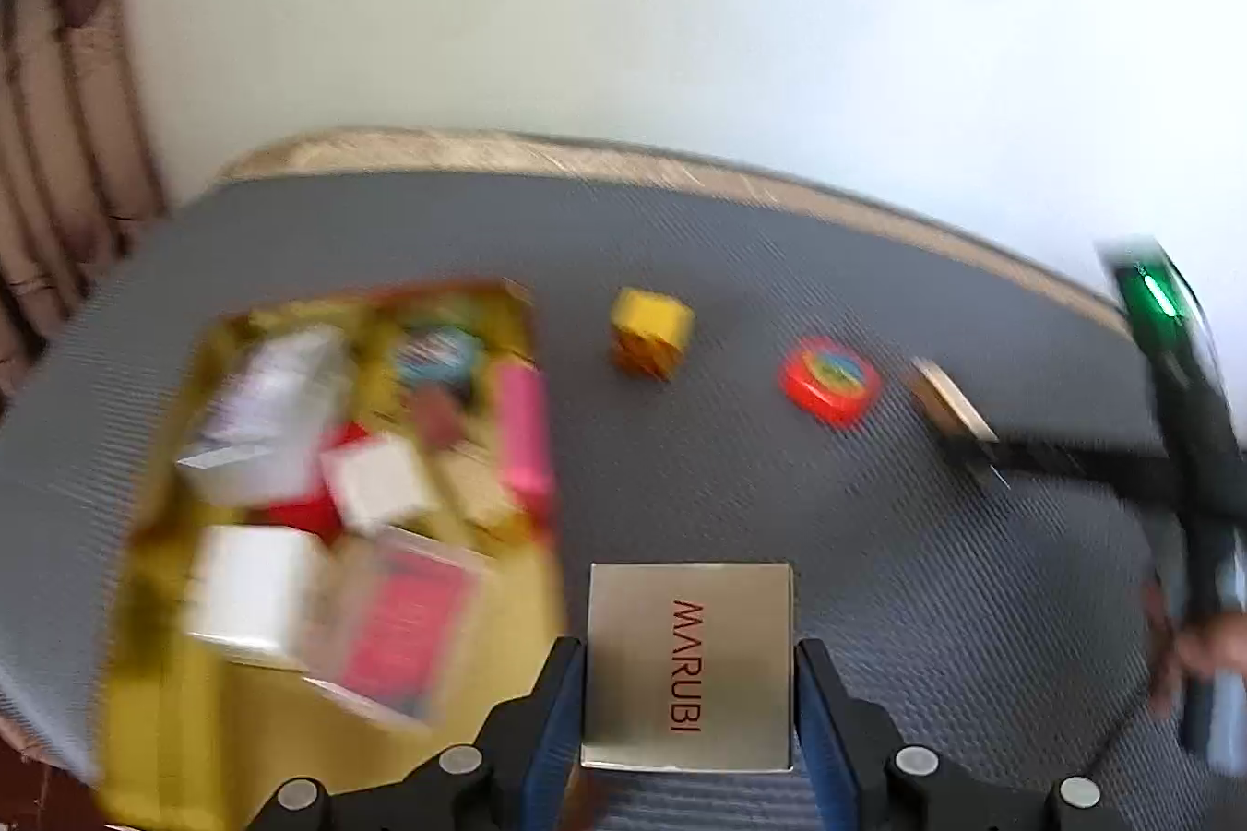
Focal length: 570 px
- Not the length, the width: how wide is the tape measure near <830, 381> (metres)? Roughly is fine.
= 0.05
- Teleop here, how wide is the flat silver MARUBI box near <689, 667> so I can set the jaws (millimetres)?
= 42
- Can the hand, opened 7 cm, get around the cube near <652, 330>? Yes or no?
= Yes
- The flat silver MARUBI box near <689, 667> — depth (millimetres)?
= 109
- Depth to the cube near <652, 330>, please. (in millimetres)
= 272
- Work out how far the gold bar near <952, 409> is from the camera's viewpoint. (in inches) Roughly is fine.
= 11
